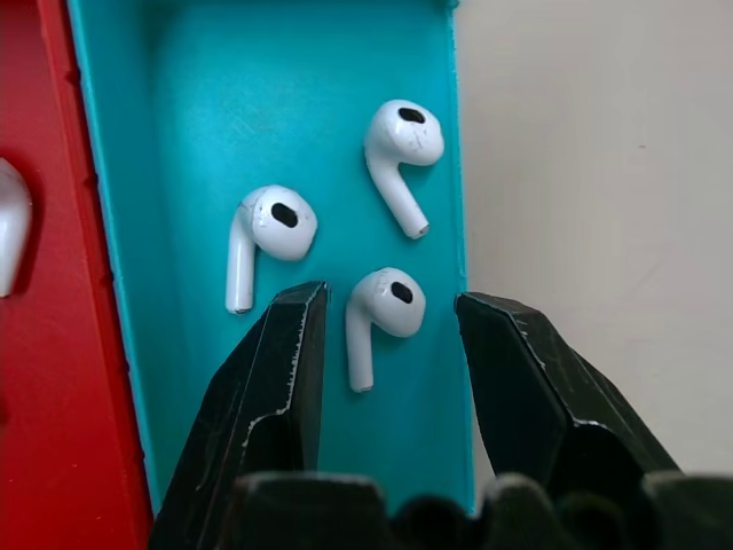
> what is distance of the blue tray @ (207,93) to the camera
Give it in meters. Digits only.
0.103
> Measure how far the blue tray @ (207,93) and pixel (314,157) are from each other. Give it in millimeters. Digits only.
28
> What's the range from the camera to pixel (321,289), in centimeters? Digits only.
10.0
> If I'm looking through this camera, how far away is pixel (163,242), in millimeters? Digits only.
99
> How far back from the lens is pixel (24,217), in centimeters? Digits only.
9.3
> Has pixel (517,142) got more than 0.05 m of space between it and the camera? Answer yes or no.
Yes
